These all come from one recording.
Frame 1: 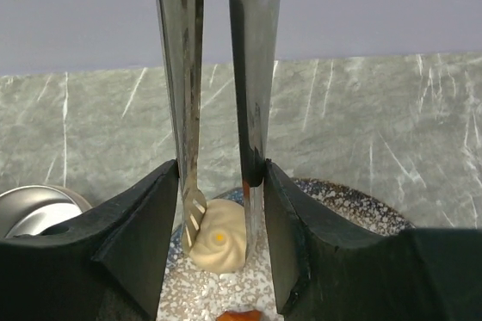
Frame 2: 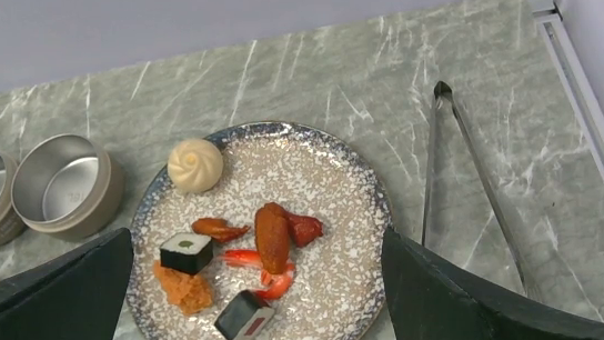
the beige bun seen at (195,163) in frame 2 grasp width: 0.06 meters
